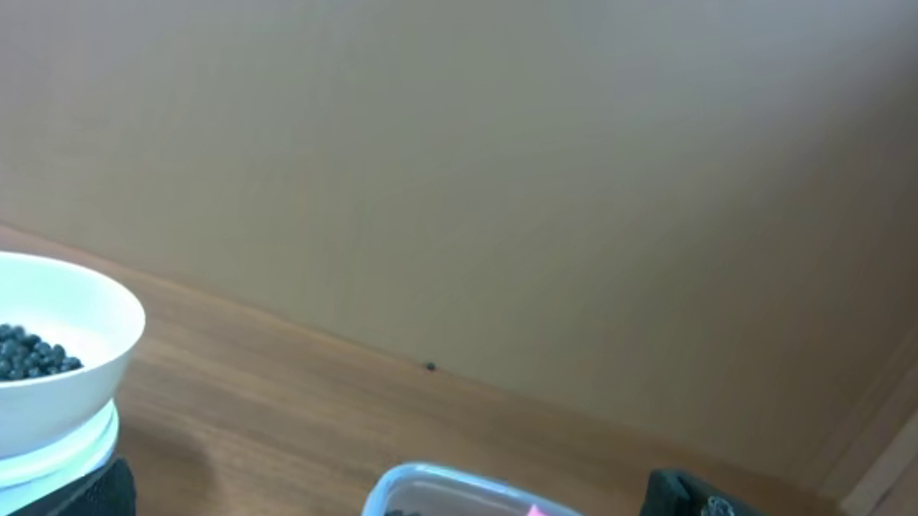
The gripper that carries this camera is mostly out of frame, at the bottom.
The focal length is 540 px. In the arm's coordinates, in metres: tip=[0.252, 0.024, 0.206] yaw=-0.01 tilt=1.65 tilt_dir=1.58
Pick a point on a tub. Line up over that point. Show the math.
Tub: pixel (371, 513)
Spot straight below the gripper: below the picture
Error right in the picture ~ 0.030 m
Error up in the picture ~ 0.163 m
Picture right, in the arm's axes = (cos(yaw), sin(yaw)) = (cos(-0.01), sin(-0.01)) = (1.000, -0.010)
Picture up, in the arm's axes = (-sin(yaw), cos(yaw)) = (0.010, 1.000)
Move = error right * picture right + error up * picture up = 0.030 * (1.000, -0.010) + 0.163 * (0.010, 1.000) = (0.032, 0.163) m
Target = tip + move = (0.252, 0.024) + (0.032, 0.163) = (0.284, 0.187) m
Distance to move = sqrt(0.032**2 + 0.163**2) = 0.166 m
Lined up to begin with (within 0.02 m)? 0.166 >= 0.02, so no
